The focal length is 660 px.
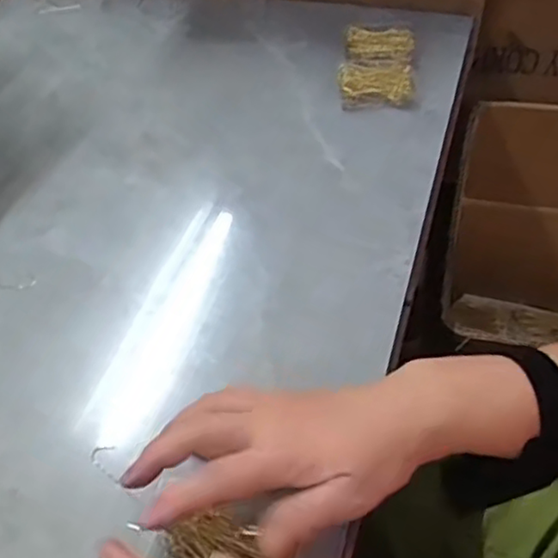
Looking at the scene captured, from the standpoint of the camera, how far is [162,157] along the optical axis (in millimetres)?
620

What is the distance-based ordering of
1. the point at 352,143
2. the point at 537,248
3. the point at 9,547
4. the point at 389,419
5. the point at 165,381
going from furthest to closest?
the point at 537,248 > the point at 352,143 > the point at 165,381 > the point at 9,547 > the point at 389,419

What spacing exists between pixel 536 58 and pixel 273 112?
0.37 m

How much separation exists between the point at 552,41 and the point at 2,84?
665 millimetres

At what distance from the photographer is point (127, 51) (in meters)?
0.76

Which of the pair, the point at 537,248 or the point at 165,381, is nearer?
the point at 165,381

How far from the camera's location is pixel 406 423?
35.8cm

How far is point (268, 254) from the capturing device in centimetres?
52.9

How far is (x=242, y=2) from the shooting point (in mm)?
824

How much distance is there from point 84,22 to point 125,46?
0.278ft

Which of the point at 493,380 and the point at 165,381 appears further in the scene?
the point at 165,381

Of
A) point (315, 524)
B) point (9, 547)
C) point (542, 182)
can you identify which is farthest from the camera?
point (542, 182)

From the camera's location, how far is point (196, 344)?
1.549 ft

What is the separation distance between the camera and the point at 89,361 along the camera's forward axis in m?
0.47

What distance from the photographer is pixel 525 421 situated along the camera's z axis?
1.242 ft

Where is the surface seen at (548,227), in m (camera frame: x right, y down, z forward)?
(0.362, -0.070, 0.890)

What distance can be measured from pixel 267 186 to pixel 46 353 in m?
0.23

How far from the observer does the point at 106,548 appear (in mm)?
325

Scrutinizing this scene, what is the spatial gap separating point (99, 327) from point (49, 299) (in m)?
0.05

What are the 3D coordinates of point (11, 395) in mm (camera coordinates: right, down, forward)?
(-186, 81, 461)

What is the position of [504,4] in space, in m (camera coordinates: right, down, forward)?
(0.269, -0.328, 0.769)

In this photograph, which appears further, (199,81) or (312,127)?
(199,81)

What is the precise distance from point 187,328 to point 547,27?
606 millimetres
